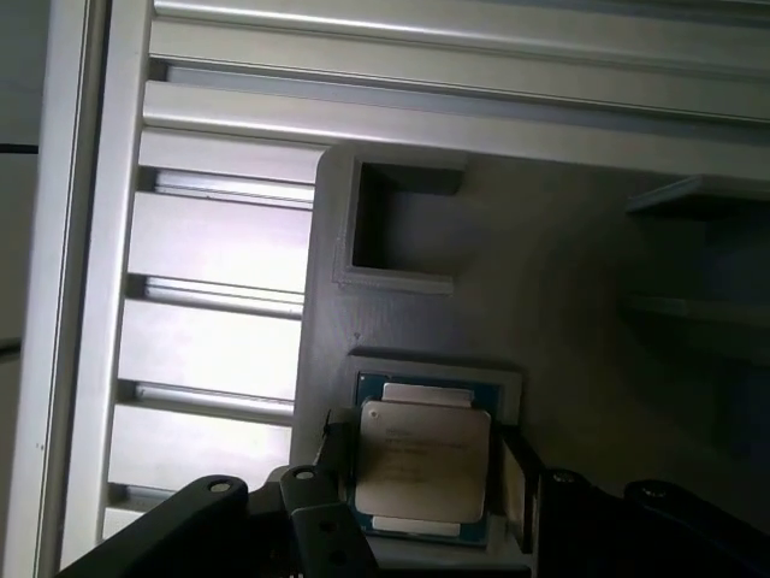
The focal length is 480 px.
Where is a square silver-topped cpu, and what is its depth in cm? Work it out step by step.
Pixel: (424, 454)
Edge pixels: (418, 519), (427, 405)
Span in the image = √((427 − 418)² + (519 − 405)²) = 114 px
Physical span ≈ 3.8 cm
Distance from the camera = focal length × physical span ÷ span in the image = 480 × 3.8 ÷ 114 = 16.0 cm
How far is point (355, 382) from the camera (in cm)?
16.1
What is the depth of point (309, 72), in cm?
16.8
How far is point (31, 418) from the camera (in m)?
0.17
